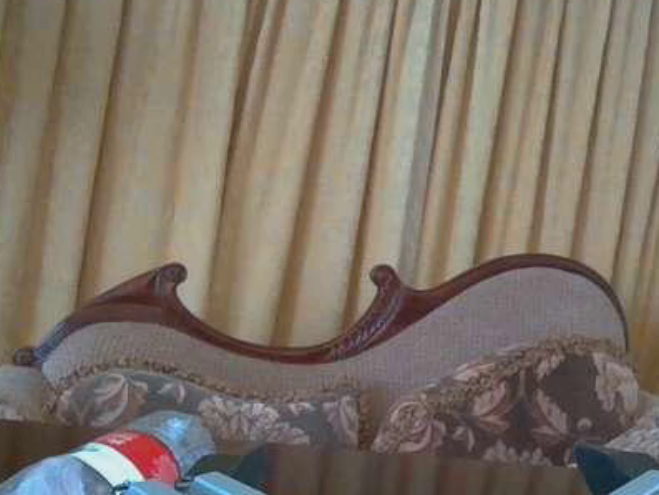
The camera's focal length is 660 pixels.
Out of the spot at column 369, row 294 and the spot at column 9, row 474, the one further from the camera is the spot at column 369, row 294.
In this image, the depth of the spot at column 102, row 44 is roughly 2.20 m.
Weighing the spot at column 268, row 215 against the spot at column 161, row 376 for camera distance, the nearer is the spot at column 161, row 376.
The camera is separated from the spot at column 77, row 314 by 1.68 m.
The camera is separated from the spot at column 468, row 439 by 1.52 m.
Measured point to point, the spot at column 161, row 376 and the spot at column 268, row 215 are 0.91 m apart.
